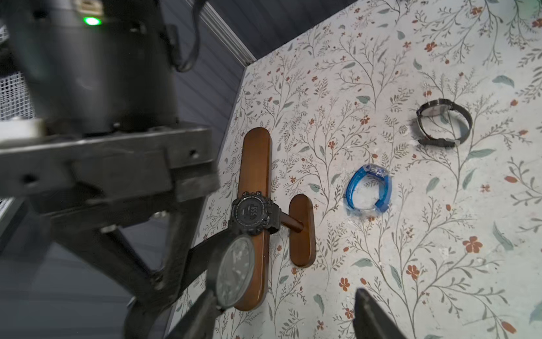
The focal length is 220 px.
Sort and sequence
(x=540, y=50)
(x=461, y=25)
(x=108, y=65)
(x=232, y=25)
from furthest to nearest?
(x=232, y=25)
(x=461, y=25)
(x=540, y=50)
(x=108, y=65)

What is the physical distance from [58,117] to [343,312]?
0.357 meters

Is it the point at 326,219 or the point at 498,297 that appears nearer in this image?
the point at 498,297

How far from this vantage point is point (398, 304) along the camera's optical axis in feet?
0.890

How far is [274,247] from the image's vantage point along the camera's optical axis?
0.432 meters

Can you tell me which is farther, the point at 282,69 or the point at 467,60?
the point at 282,69

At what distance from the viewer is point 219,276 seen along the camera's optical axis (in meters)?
0.121

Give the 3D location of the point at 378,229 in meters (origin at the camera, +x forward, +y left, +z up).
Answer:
(0.323, -0.164, -0.085)

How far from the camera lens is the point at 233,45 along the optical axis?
85.7 centimetres

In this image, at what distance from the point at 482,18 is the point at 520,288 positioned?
0.385 m

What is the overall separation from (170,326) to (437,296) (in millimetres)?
568

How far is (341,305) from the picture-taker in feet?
1.028

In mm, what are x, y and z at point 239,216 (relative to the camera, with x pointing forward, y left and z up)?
(277, 39, -56)

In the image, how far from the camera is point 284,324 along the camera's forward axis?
356 mm

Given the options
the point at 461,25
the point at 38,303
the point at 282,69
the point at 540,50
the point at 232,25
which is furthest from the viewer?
the point at 232,25

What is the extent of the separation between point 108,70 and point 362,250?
34.7 cm

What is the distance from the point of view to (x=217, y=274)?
0.120m

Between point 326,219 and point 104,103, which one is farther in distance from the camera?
point 326,219

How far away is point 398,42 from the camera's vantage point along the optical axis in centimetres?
44.3

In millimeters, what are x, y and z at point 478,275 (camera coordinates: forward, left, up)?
(235, -236, -112)

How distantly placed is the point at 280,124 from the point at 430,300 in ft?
1.469

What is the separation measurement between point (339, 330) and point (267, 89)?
0.606 metres

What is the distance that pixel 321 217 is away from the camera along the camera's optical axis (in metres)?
0.392
